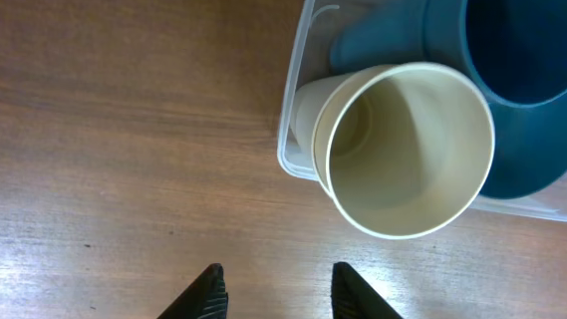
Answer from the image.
Work out how far pixel <486, 121> is from the camera's viewpoint.
Answer: 163 mm
Which is further into the scene, pixel <80, 23> or pixel <27, 309>?
Answer: pixel <27, 309>
depth of pixel <276, 225>
Answer: 379 mm
What distance separates pixel <281, 194> from the camera?
Answer: 373 mm
Pixel <252, 61> vs pixel <423, 168>: is the first one nearer the camera? Yes or no?
Answer: no
how far is it pixel <27, 309> to pixel <423, 168>
Answer: 438 mm
